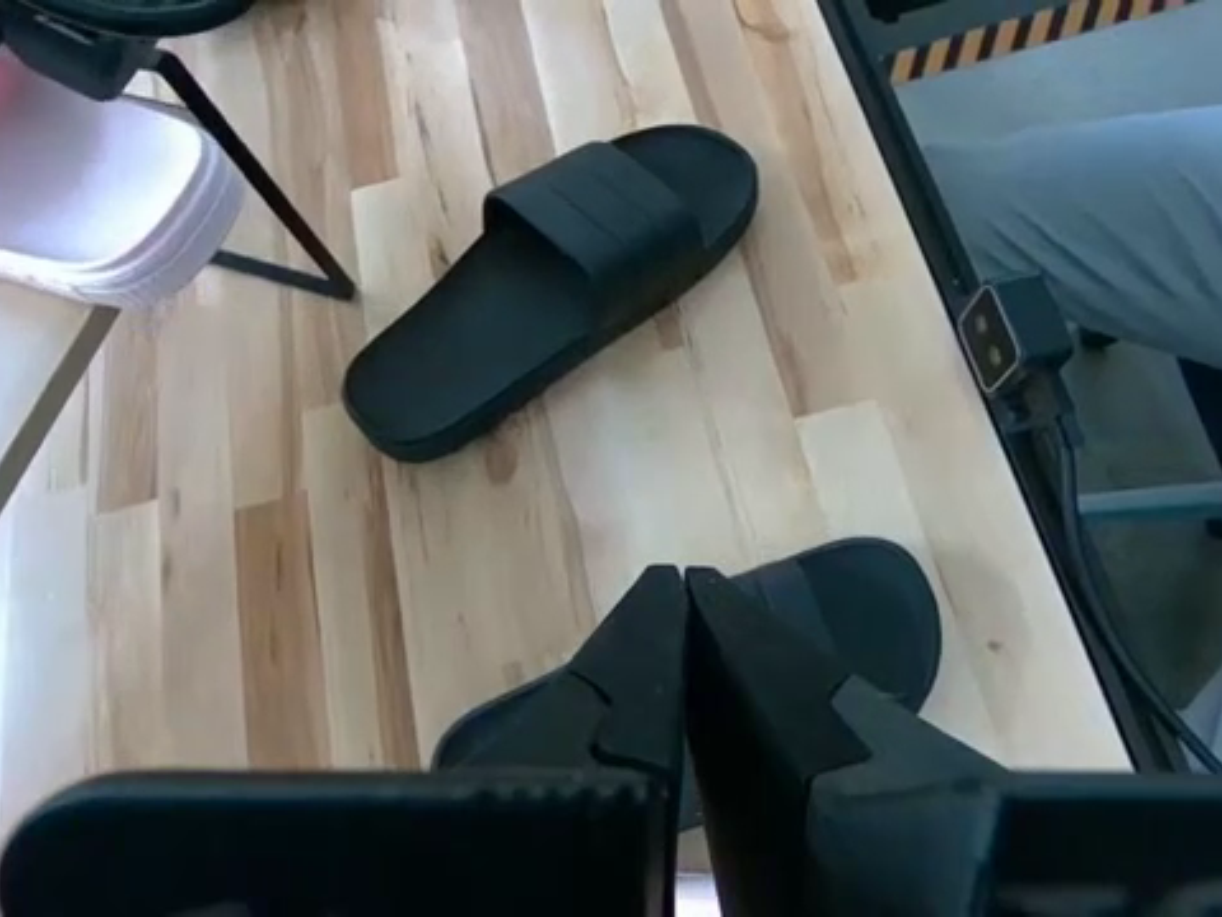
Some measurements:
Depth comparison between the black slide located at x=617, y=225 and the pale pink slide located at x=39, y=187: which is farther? the black slide
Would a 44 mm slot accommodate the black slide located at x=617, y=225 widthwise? nope
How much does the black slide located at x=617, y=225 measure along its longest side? 256 mm
